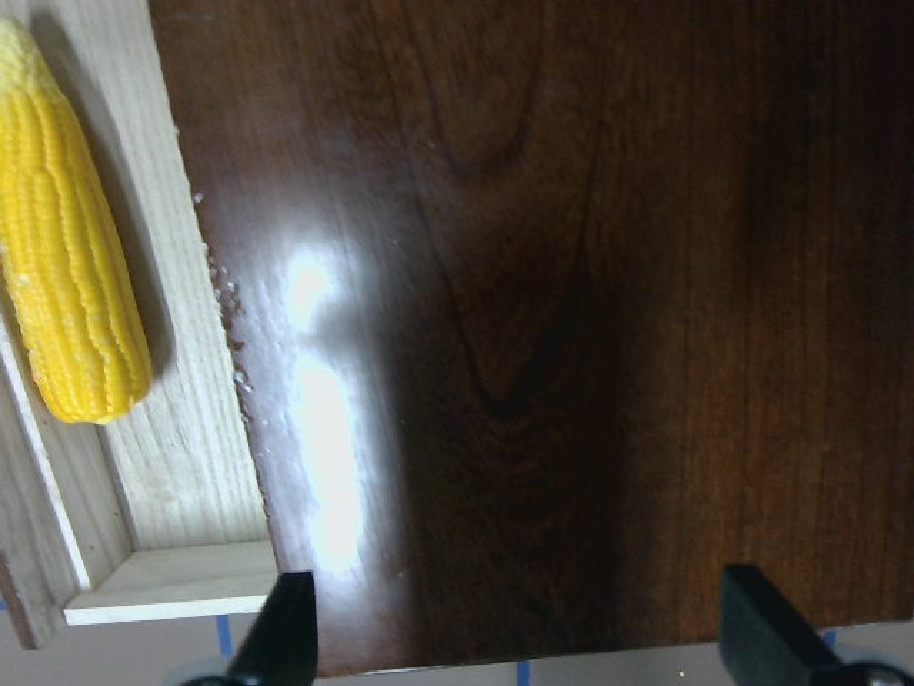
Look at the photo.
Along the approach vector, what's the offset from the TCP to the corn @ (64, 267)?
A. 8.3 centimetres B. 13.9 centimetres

B. 13.9 centimetres

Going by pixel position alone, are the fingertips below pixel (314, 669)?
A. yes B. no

B. no

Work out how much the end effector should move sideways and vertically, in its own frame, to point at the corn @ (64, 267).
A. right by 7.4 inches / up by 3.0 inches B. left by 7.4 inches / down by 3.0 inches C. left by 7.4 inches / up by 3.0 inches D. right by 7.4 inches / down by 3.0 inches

C. left by 7.4 inches / up by 3.0 inches

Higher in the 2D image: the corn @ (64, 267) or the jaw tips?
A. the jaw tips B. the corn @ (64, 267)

B. the corn @ (64, 267)

